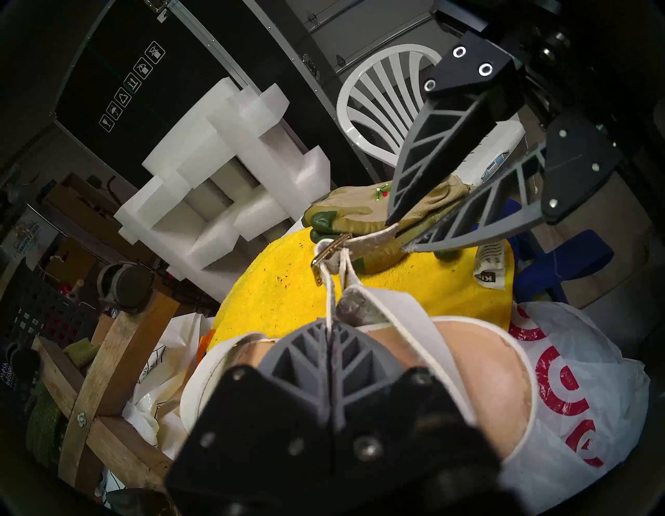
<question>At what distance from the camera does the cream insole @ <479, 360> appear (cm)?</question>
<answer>7.9</answer>
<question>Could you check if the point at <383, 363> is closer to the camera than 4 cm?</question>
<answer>No</answer>
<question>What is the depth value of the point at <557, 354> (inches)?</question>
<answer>4.7</answer>
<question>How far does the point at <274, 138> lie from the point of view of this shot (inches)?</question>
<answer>30.9</answer>
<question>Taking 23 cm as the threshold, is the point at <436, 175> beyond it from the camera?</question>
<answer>No</answer>
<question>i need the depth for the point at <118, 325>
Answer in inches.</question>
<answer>9.4</answer>
